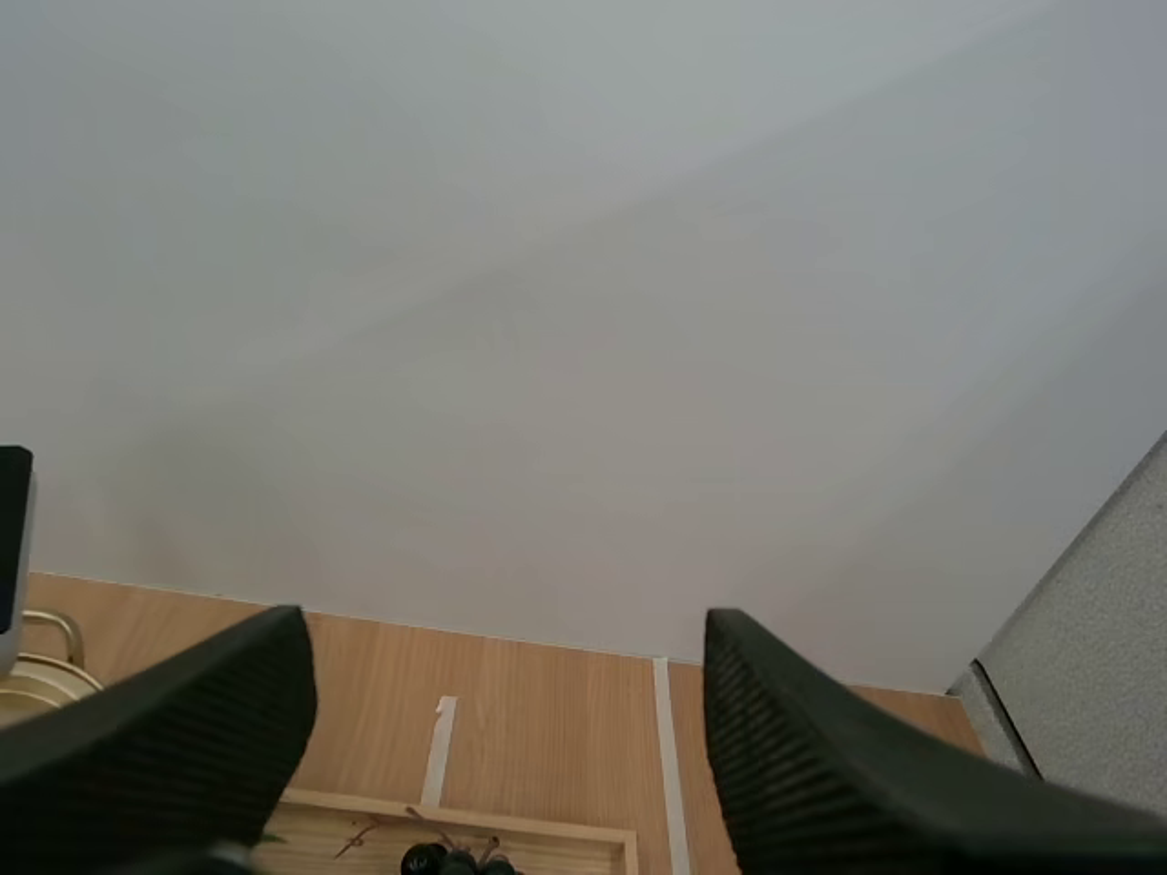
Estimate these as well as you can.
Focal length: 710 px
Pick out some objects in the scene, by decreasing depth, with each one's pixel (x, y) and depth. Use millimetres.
1. wooden tray: [316, 832], 414 mm
2. gold metal pot: [37, 684], 387 mm

